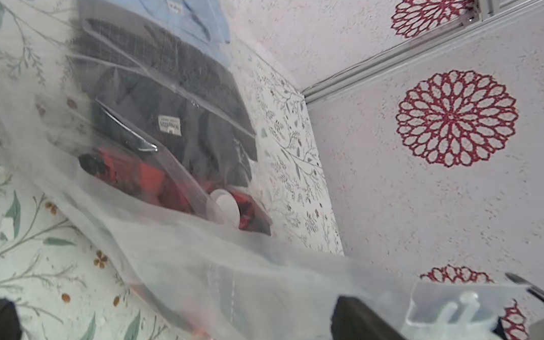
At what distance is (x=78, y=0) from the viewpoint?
12.20 inches

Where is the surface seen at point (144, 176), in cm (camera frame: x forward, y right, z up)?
(33.2, -13.1, -0.7)

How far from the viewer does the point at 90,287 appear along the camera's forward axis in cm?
26.0

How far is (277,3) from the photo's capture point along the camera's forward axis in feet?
2.220

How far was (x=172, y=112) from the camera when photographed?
1.297 ft

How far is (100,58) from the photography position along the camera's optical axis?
31.8 centimetres

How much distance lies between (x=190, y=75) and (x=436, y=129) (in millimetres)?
625

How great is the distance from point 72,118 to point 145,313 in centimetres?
17.9

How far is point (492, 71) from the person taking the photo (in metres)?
0.835

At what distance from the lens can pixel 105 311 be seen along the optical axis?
26.7 centimetres

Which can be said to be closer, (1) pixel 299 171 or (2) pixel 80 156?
(2) pixel 80 156

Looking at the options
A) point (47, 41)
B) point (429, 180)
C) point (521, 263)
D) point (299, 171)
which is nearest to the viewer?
point (47, 41)

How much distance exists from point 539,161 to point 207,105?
64.8 centimetres

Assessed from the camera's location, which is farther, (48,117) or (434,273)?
(434,273)

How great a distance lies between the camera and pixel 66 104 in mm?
271

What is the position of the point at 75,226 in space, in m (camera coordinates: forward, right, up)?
(0.256, -0.161, -0.045)

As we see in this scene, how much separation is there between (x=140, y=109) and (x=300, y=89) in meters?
0.698

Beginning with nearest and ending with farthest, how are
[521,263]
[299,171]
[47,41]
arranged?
1. [47,41]
2. [299,171]
3. [521,263]

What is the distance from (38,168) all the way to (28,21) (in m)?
0.132

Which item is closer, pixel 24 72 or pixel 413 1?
pixel 24 72

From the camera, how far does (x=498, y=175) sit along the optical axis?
80.3 cm

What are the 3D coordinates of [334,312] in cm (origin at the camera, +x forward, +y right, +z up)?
(10.4, 1.5, -3.5)

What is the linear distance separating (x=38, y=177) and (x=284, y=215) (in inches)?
15.97
